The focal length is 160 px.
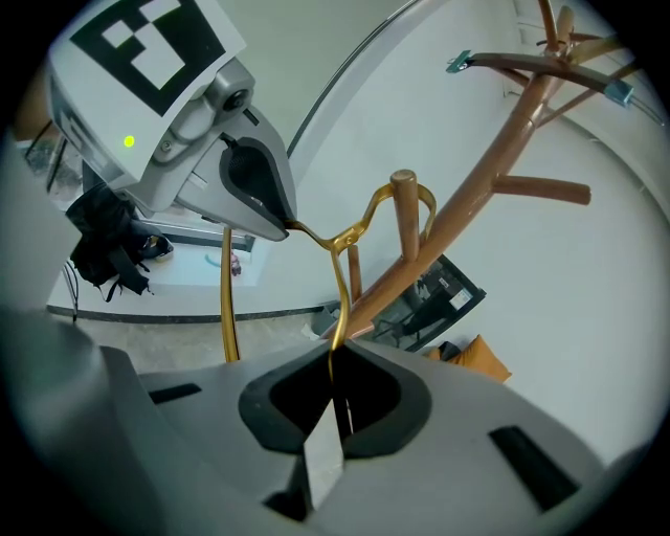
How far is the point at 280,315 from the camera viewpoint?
117.0 cm

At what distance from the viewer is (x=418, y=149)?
0.676m

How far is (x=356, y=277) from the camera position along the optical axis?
0.231 meters

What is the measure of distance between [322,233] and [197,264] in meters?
0.684

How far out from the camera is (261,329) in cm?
100.5

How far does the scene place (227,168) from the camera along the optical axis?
0.084m

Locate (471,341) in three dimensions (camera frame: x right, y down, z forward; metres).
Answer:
(0.899, 0.535, 0.827)

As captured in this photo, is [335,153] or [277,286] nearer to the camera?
[335,153]

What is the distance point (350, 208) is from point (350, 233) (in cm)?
69.5

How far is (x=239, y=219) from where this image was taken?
0.102 meters

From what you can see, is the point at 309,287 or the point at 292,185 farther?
the point at 309,287

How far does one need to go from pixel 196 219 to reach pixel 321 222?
0.803m

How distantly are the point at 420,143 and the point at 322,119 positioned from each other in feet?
1.692

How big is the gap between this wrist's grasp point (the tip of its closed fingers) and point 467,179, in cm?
19.2

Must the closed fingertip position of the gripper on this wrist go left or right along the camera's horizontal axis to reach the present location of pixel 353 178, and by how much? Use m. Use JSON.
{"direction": "right", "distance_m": 0.066}

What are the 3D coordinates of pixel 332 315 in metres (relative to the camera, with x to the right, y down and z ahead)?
(-0.061, 0.434, 1.275)

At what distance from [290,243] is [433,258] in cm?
67.7

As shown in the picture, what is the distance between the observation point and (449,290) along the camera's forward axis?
2.420ft

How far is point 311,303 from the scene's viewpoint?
4.149 ft

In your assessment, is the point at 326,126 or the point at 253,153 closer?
the point at 253,153

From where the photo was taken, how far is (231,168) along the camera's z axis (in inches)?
4.21

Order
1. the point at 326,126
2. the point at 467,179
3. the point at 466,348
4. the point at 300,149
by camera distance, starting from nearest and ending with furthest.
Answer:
1. the point at 467,179
2. the point at 326,126
3. the point at 300,149
4. the point at 466,348

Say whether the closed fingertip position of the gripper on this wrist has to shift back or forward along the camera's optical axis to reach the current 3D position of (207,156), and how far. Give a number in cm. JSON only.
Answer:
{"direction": "back", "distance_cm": 3.7}

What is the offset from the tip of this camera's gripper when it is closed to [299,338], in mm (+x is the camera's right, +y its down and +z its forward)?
(-296, 520, 1011)

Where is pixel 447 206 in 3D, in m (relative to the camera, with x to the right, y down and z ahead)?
(0.108, -0.057, 0.136)

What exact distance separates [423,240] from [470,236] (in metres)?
1.168

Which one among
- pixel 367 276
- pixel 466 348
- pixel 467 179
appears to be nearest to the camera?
pixel 467 179
